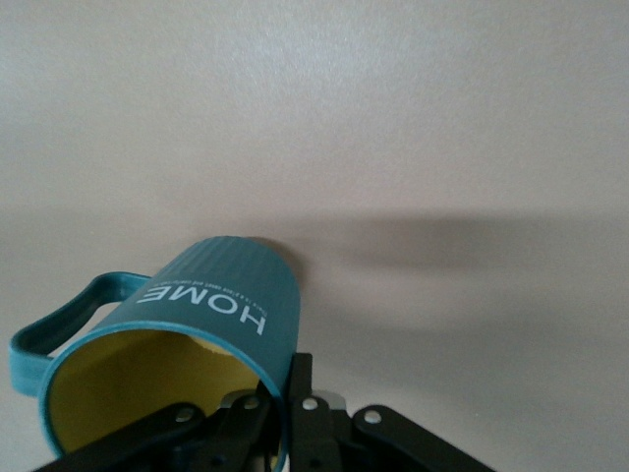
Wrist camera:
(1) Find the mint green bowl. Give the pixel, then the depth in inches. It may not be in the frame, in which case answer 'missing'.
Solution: missing
(2) Find the depth of the cup at (x=196, y=325). Roughly is fine. Tell me briefly. It may not be in the frame, in which case answer 'missing'.
Solution: 5 in, roughly.
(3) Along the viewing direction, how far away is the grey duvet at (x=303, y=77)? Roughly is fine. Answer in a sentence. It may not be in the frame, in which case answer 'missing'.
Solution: missing
